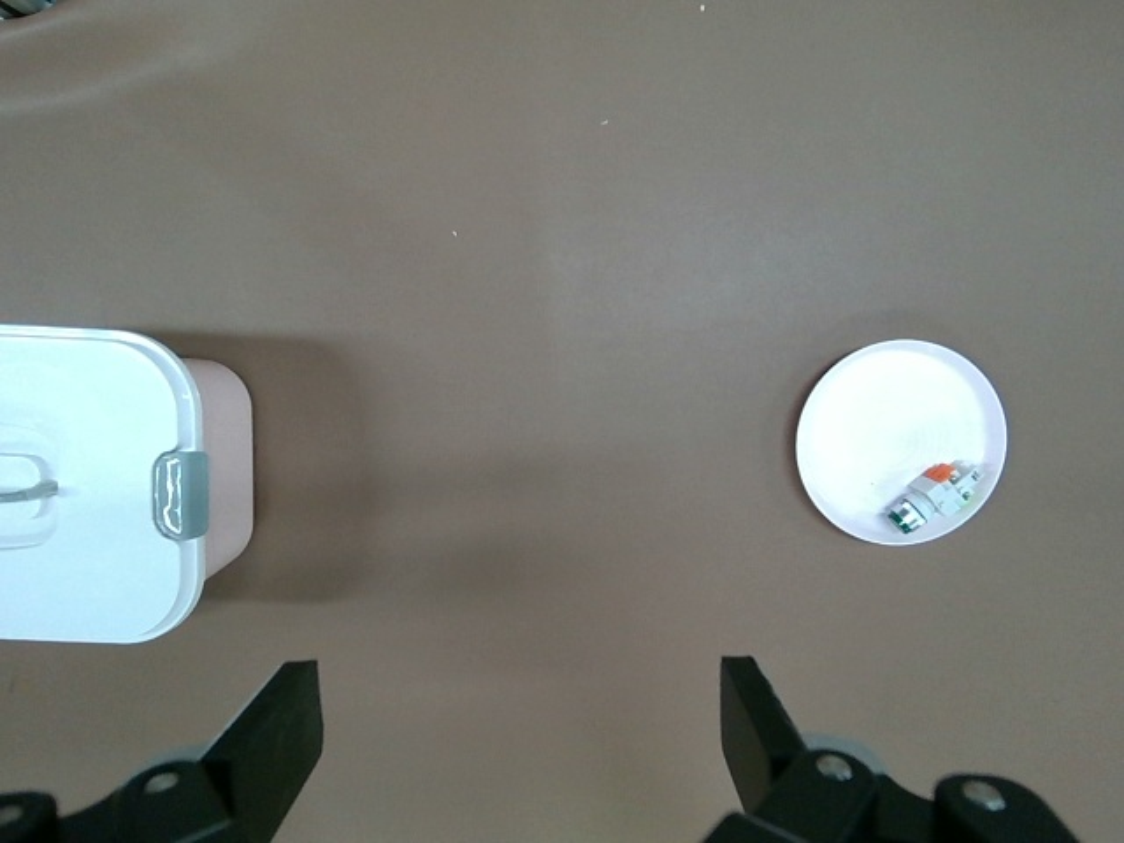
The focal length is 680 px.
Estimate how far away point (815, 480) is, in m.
0.62
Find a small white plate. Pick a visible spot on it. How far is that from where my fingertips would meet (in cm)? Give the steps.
Where the fingertips would meet: at (520, 671), depth ~ 16.4 cm
Small white plate: at (903, 404), depth ~ 61.2 cm
Ahead = object depth - fingertip depth = 61.2 - 16.4 = 44.8 cm
Right of the fingertips ~ 31.6 cm
Down from the fingertips ~ -7.7 cm
Distance = sqrt(ahead**2 + right**2 + down**2) = sqrt(44.8**2 + 31.6**2 + (-7.7)**2) = 55.4 cm
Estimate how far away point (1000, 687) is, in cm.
63.7
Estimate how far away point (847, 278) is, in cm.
61.0
